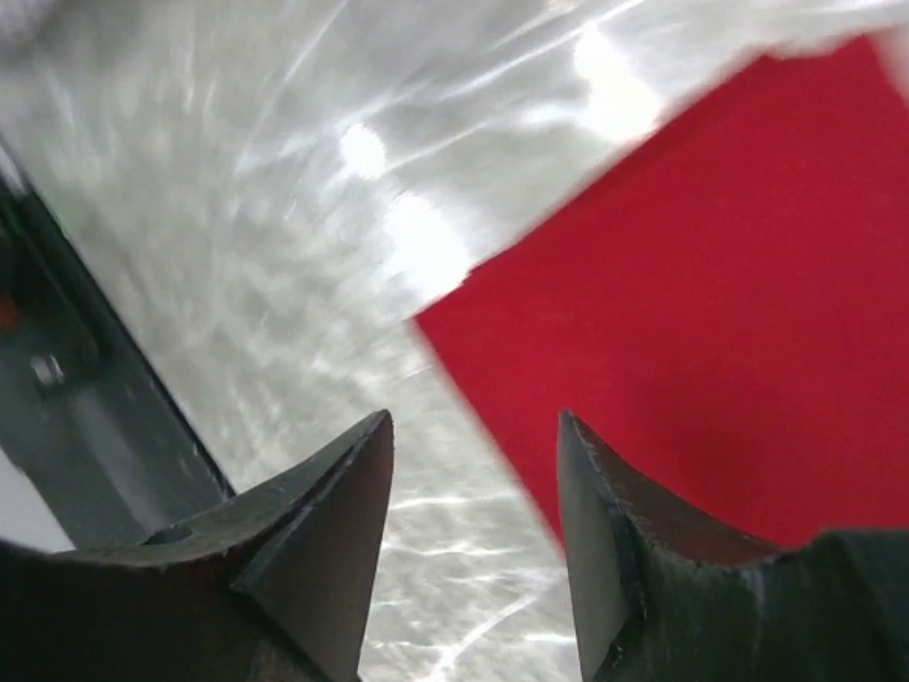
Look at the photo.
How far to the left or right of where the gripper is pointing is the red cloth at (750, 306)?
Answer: Best guess: 11.2 centimetres right.
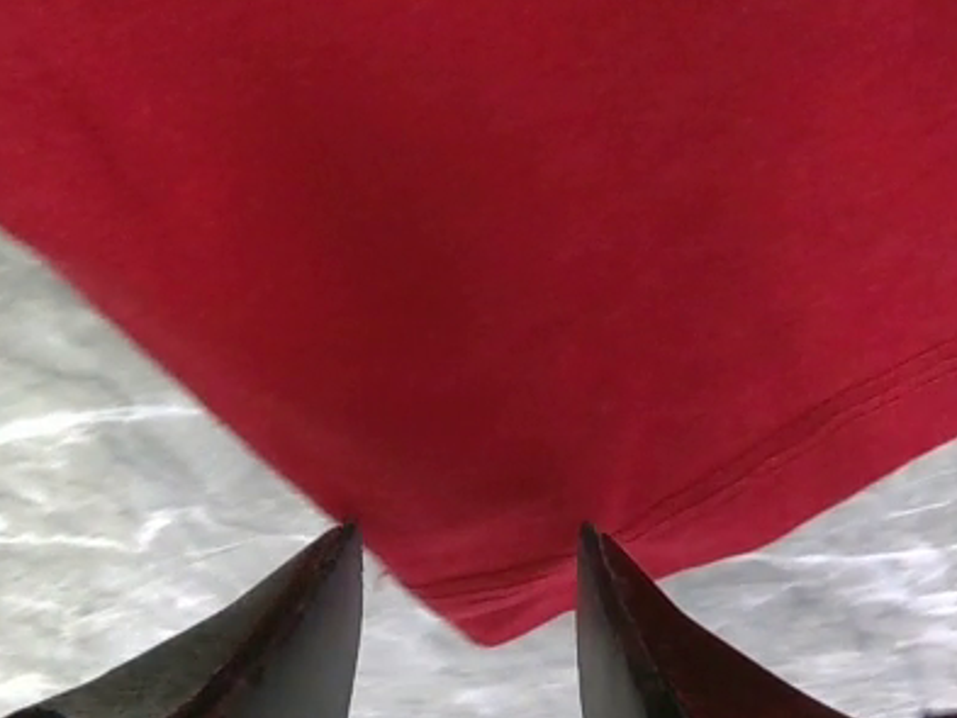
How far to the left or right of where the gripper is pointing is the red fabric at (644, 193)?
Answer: Best guess: 2.3 centimetres right.
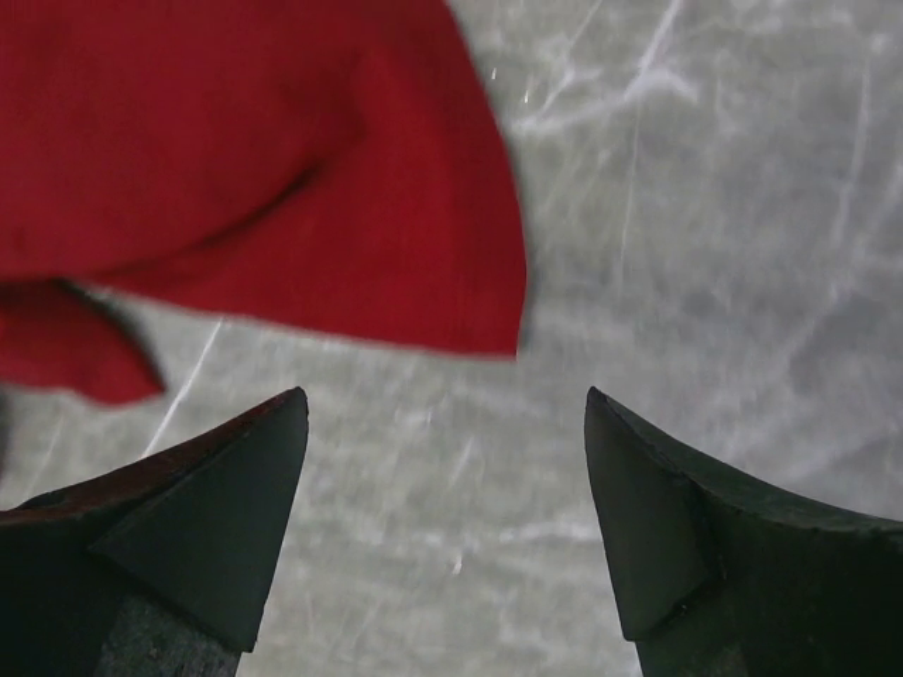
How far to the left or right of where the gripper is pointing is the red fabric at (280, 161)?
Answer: Best guess: 6.0 centimetres left.
